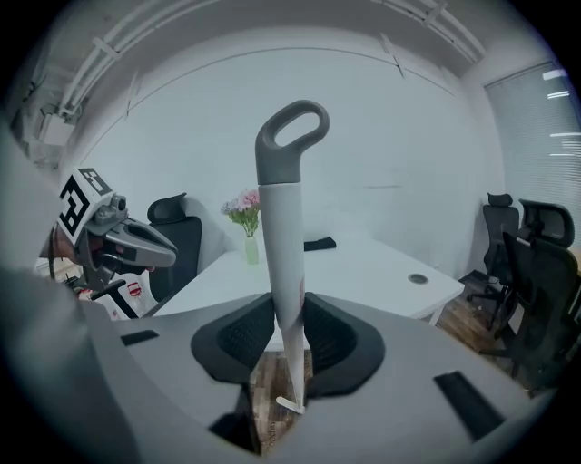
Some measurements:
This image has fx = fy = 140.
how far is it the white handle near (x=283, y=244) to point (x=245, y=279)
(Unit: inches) around 17.4 inches
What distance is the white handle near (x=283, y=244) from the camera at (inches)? around 3.3 inches
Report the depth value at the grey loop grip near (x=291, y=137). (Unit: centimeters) around 64.8 centimeters
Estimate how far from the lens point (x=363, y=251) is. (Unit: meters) around 0.588 meters
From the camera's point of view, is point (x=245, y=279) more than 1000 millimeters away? no
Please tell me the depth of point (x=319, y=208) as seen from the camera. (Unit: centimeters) around 73.0 centimeters
